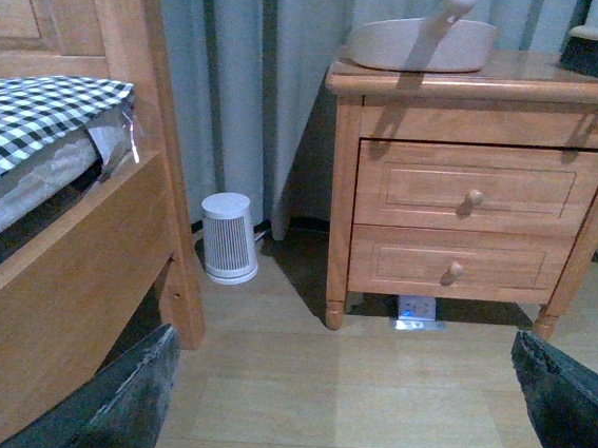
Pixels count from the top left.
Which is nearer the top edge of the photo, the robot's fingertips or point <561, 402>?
the robot's fingertips
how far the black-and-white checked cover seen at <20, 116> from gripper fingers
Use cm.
44.1
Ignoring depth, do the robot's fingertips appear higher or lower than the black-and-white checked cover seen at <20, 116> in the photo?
lower
